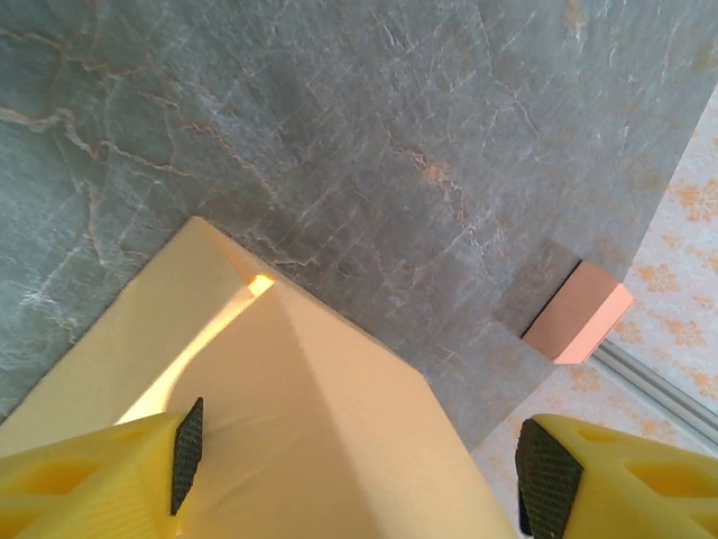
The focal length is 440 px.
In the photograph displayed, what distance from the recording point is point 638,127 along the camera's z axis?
0.342m

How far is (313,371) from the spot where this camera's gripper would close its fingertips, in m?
0.018

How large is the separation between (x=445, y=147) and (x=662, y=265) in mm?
516

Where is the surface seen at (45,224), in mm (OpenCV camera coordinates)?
(-83, -13, 118)

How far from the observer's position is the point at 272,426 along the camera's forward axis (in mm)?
94

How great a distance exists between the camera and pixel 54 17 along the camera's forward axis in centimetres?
9.6

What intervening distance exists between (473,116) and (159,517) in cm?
19.6

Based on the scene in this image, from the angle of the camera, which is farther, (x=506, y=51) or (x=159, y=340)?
(x=506, y=51)

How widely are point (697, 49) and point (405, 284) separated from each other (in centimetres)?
29.1

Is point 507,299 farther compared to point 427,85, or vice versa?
point 507,299

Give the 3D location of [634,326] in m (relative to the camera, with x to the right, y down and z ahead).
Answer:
(0.437, 0.087, 0.681)

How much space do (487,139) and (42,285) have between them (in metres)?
0.199

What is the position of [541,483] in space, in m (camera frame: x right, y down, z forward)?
(0.035, 0.040, 0.083)

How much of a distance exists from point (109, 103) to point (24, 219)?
0.124ft

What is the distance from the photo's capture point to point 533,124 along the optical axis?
24.2 centimetres

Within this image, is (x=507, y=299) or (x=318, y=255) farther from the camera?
(x=507, y=299)

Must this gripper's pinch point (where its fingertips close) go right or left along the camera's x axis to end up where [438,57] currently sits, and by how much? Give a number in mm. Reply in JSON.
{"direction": "right", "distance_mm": 32}

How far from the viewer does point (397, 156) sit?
190mm

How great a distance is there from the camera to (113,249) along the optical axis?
0.134 m

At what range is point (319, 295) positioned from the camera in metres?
0.211

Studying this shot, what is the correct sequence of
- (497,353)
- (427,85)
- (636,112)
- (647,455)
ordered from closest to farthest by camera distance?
(647,455) → (427,85) → (636,112) → (497,353)

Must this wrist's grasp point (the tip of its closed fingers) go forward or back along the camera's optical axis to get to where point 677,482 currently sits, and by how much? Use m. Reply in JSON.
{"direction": "back", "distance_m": 0.026}

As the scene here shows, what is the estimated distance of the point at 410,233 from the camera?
0.748ft

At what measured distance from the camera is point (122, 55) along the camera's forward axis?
108mm

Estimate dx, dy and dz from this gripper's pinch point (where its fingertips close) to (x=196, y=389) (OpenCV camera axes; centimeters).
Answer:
(-3.9, -0.6, 1.3)

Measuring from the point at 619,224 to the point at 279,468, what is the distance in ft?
1.585

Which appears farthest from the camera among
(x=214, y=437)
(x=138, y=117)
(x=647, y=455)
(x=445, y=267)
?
(x=445, y=267)
